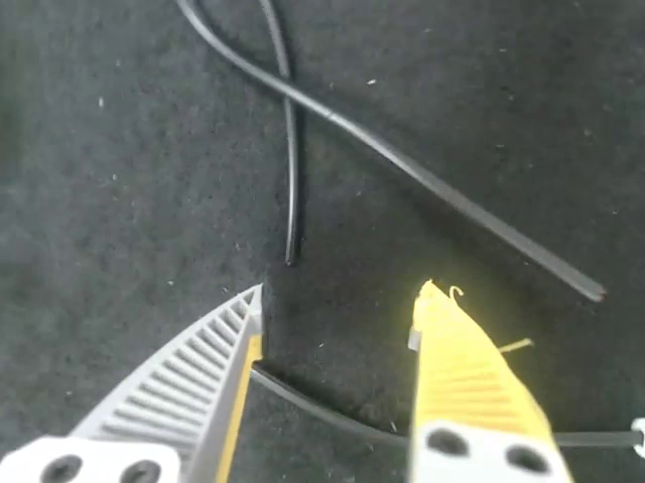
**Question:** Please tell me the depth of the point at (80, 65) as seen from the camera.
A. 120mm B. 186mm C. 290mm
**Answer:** A. 120mm

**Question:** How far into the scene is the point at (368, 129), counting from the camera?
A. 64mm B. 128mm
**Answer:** B. 128mm

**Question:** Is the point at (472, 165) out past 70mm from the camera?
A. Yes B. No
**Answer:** A. Yes

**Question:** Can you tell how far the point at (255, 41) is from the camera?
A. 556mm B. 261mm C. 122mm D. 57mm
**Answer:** C. 122mm

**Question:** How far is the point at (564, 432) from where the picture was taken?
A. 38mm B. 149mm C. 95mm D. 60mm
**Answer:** B. 149mm

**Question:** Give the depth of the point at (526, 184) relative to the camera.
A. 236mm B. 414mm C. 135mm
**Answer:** C. 135mm

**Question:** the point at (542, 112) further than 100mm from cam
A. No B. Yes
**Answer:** B. Yes

